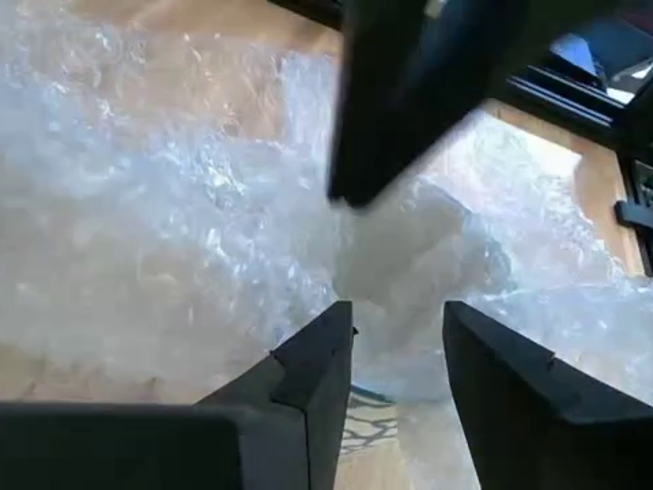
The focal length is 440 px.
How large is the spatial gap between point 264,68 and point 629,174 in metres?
0.337

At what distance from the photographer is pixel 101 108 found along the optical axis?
10.74 inches

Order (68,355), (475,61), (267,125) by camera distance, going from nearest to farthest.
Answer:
(475,61) → (68,355) → (267,125)

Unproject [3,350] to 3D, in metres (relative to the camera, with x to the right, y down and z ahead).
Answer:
(-0.136, 0.045, 0.194)

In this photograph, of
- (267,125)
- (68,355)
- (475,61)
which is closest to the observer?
(475,61)

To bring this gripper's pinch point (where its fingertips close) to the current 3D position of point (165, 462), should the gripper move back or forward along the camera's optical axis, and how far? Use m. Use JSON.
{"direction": "back", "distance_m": 0.072}

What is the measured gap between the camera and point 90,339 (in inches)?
7.88

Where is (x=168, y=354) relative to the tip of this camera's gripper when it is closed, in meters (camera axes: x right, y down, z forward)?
(-0.089, 0.029, 0.093)

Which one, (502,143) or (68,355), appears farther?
(502,143)

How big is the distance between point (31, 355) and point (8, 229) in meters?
0.060

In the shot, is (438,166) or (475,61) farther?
(438,166)

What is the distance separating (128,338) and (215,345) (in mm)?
38

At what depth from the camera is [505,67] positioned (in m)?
0.089

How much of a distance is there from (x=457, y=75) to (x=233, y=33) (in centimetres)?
32.9

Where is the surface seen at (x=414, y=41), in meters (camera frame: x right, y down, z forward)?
(0.018, -0.041, 0.088)

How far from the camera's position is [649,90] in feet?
1.174

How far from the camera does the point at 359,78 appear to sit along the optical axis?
90 mm

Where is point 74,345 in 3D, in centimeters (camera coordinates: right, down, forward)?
(-11.0, 4.4, 19.9)

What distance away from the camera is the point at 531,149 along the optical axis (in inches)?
14.76

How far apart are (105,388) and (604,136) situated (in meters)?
0.445

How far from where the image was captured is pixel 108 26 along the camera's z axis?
1.081 ft

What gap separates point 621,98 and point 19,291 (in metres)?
0.498

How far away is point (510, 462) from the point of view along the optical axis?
68mm

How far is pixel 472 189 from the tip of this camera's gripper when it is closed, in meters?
0.235

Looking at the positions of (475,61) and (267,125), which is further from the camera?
(267,125)

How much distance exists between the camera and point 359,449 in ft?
0.640

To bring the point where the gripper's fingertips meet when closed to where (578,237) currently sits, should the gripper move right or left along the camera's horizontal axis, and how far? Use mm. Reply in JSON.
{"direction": "right", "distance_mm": 166}
